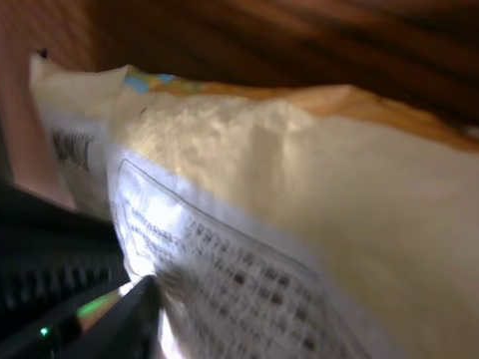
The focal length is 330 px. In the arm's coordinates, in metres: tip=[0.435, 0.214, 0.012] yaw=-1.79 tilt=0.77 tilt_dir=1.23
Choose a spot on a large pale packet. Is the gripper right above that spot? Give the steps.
Large pale packet: at (345, 233)
Spot straight below the gripper: (240, 297)
Error right in the image ≈ 0.029 m
Error up in the image ≈ 0.033 m
Image right, in the arm's axes = (cos(yaw), sin(yaw)) = (cos(-1.79), sin(-1.79)) = (-0.217, -0.976)
Image up, in the arm's axes = (-sin(yaw), cos(yaw)) = (0.976, -0.217)
Move = error right · image right + error up · image up = 0.029 · (-0.217, -0.976) + 0.033 · (0.976, -0.217) = (0.026, -0.035) m
New position = tip + move = (0.435, 0.214) + (0.026, -0.035) = (0.461, 0.179) m
Distance to move = √(0.026² + (-0.035)²) = 0.044 m
Lined up (within 0.02 m)? 0.044 ≥ 0.02, so no
